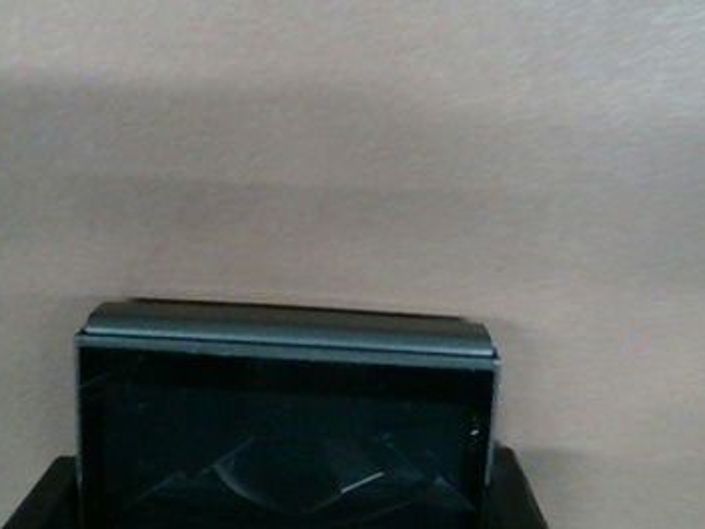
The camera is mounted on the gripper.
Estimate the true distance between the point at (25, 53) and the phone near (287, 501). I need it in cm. 9.3 cm
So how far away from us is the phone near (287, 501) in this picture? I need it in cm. 14.0 cm
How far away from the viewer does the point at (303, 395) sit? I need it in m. 0.135 m
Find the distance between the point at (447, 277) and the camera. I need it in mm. 145 mm
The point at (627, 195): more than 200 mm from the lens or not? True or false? false
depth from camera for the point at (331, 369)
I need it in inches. 5.3 in
